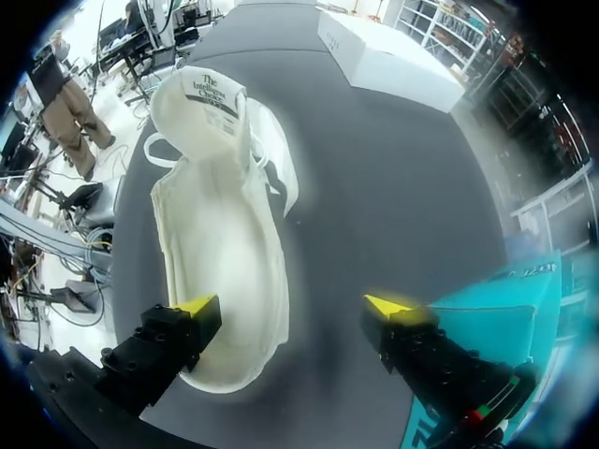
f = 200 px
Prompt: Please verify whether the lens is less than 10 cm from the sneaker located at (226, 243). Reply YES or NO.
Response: NO

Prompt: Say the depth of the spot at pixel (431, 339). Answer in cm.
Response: 5.4 cm

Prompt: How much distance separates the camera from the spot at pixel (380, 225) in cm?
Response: 21.9 cm

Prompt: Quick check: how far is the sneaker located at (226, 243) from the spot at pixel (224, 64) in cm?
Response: 41.7 cm

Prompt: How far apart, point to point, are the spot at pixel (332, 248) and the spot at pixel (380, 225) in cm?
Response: 6.7 cm

